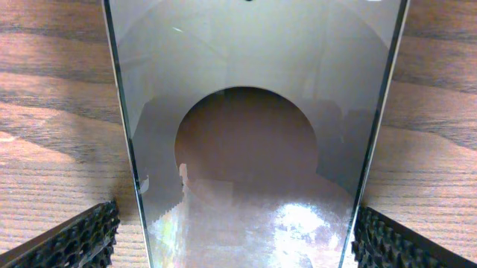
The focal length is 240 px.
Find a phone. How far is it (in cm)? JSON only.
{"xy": [254, 77], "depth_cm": 7.0}
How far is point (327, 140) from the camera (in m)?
0.08
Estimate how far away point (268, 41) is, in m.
0.07
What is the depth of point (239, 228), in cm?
9.1
